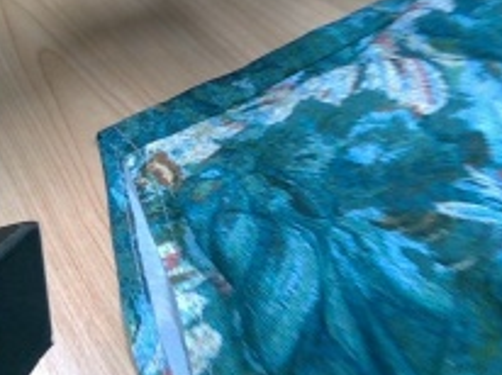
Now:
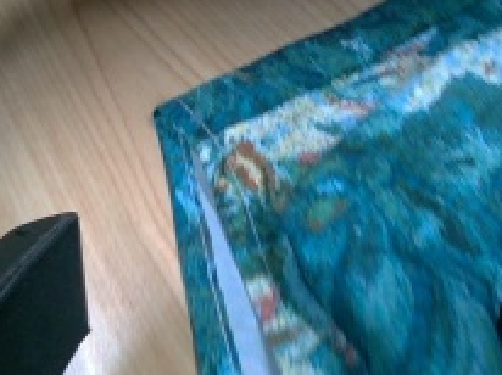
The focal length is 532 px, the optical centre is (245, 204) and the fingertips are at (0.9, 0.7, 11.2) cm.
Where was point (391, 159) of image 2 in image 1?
[255, 155]
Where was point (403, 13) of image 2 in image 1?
[279, 61]
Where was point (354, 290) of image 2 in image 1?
[220, 235]
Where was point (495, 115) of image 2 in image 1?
[330, 125]
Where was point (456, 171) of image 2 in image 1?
[303, 163]
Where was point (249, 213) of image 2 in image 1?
[162, 200]
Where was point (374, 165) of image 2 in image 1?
[242, 159]
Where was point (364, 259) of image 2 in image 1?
[226, 215]
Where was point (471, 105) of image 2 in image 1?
[313, 118]
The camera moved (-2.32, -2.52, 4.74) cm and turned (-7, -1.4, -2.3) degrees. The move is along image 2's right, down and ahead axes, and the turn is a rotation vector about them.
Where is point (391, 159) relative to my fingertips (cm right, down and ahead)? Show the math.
In image 1: (255, 155)
Lens distortion: small
Corrected for the turn = (255, 155) rotated by (7, 1.4, 2.3) degrees = (272, 89)
Shift in x = 272 - 391 = -119 px
Pixels from centre = 272 - 245 = 27 px
Depth = (focal length * move right - pixels from centre * move ahead) / shift = (532 * (-2.32) - 27 * 4.74) / (-119) = (-1234.24 - 127.98) / (-119) = -1362.22 / (-119) = 11.4 cm
Right of the camera = (x - centre x) * depth / focal length = (391 - 245) * 11.4 / 532 = 3.1 cm
Down from the camera = (y - centre y) * depth / focal length = (159 - 204) * 11.4 / 532 = -1.0 cm
From the fingertips = (right, down, depth) - fingertips = (3.1, -1.0, 11.4) - (0.9, 0.7, 11.2) = (2.2, -1.7, 0.2) cm
Between the fingers? maybe
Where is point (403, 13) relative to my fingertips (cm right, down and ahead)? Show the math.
In image 1: (279, 61)
Lens distortion: small
Corrected for the turn = (279, 61) rotated by (7, 1.4, 2.3) degrees = (301, -10)
Shift in x = 301 - 403 = -102 px
Pixels from centre = 301 - 245 = 56 px
Depth = (focal length * move right - pixels from centre * move ahead) / shift = (532 * (-2.32) - 56 * 4.74) / (-102) = (-1234.24 - 265.44) / (-102) = -1499.68 / (-102) = 14.7 cm
Right of the camera = (x - centre x) * depth / focal length = (403 - 245) * 14.7 / 532 = 4.4 cm
Down from the camera = (y - centre y) * depth / focal length = (13 - 204) * 14.7 / 532 = -5.3 cm
From the fingertips = (right, down, depth) - fingertips = (4.4, -5.3, 14.7) - (0.9, 0.7, 11.2) = (3.5, -6.0, 3.5) cm
Between the fingers? no
